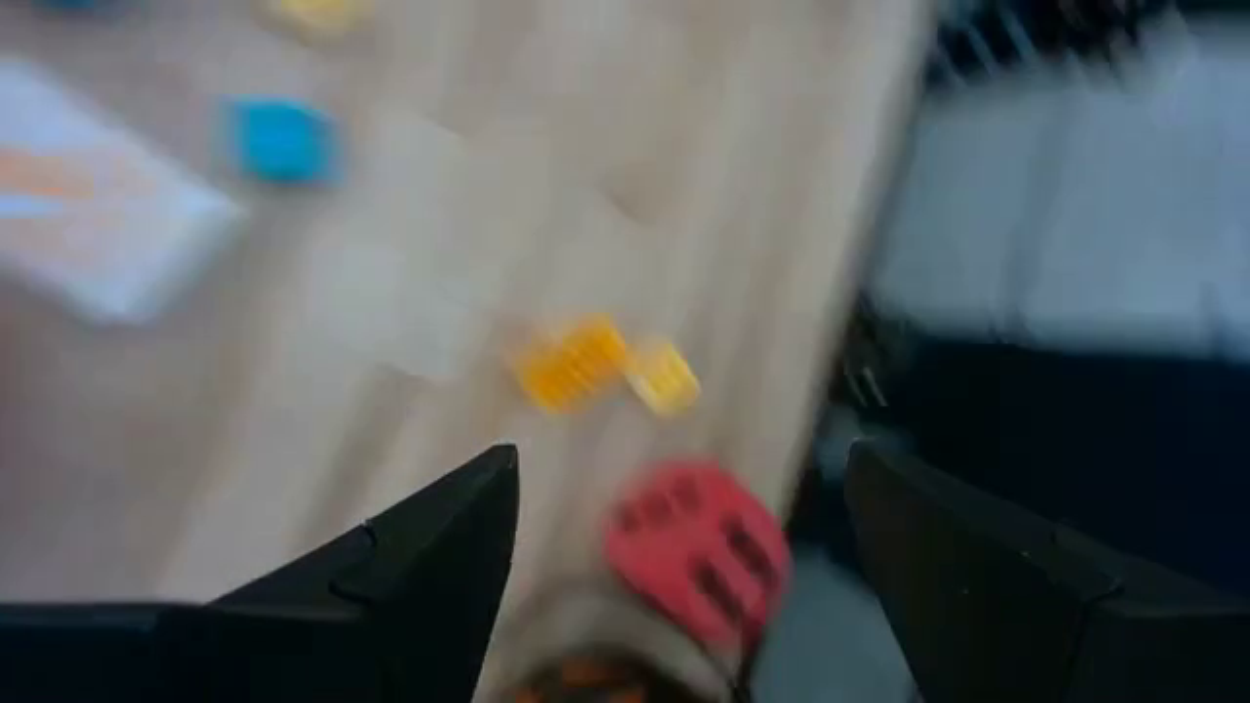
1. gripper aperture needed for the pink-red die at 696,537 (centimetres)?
11.0 centimetres.
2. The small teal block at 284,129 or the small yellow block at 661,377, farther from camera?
The small yellow block.
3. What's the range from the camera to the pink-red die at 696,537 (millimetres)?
347 millimetres.
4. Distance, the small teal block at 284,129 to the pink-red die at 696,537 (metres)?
0.285 metres.
